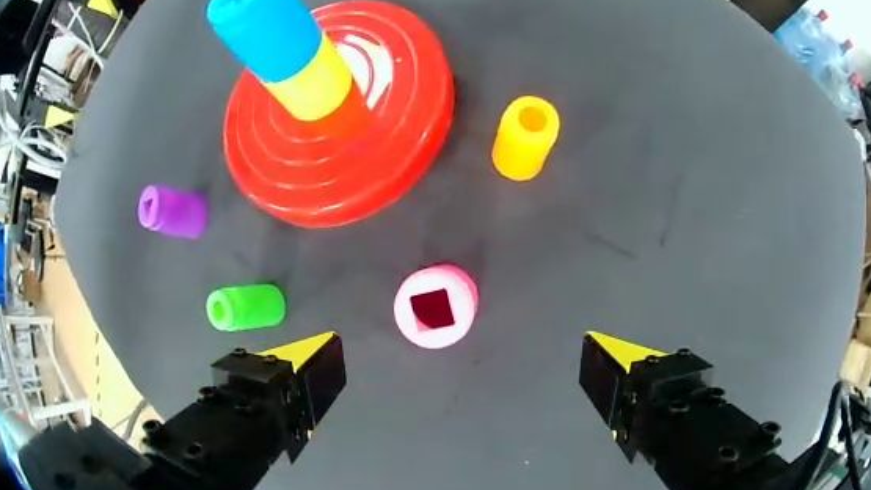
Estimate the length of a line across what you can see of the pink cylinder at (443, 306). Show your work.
Actual span ≈ 3.5 cm
Edge pixels: (394, 306), (476, 306)
Apparent span = 476 - 394 = 82 px
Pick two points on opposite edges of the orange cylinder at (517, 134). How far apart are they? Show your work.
Actual span ≈ 2.7 cm
Edge pixels: (499, 125), (550, 151)
Apparent span = sqrt((550 - 499)^2 + (151 - 125)^2) = 57 px
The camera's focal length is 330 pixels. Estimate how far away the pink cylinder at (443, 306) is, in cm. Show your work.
Distance from the camera = focal length * actual span / apparent span = 330 * 3.5 / 82 = 14.1 cm
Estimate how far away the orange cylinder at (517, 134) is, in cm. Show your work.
Distance from the camera = focal length * actual span / apparent span = 330 * 2.7 / 57 = 15.6 cm
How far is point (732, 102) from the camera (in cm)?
20.4
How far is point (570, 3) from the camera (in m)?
0.22
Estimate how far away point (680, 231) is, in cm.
18.8
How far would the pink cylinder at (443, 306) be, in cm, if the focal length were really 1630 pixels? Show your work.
Distance from the camera = focal length * actual span / apparent span = 1630 * 3.5 / 82 = 69.6 cm
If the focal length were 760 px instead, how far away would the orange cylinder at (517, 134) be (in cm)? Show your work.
Distance from the camera = focal length * actual span / apparent span = 760 * 2.7 / 57 = 36.0 cm
